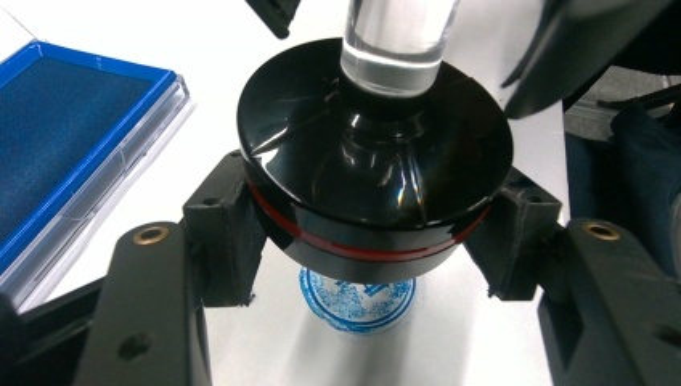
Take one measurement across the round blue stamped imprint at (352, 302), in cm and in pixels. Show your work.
Real size ≈ 3.8 cm
Opposite edges: (304, 297), (408, 309)
Apparent size = √((408 − 304)² + (309 − 297)²) = 105 px
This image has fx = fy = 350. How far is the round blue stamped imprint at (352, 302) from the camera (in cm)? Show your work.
Distance = focal length × real size / apparent size = 350 × 3.8 / 105 = 12.7 cm
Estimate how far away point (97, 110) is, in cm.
15.9
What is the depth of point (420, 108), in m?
0.07
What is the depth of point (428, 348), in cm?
11.8
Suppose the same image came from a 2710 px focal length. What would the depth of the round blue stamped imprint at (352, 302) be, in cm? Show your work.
Distance = focal length × real size / apparent size = 2710 × 3.8 / 105 = 98.1 cm
